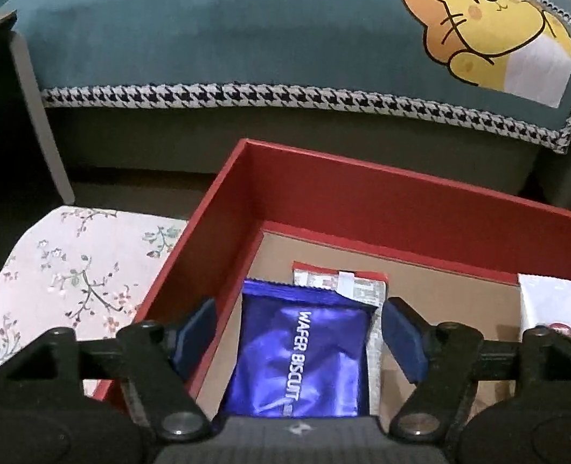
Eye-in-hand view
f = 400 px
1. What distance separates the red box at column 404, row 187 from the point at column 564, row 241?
119 mm
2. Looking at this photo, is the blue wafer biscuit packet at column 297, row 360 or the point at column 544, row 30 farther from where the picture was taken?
the point at column 544, row 30
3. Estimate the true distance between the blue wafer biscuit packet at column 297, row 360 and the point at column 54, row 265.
186 mm
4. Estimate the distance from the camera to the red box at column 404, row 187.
233 mm
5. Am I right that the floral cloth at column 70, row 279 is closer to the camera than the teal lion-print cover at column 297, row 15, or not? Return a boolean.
true
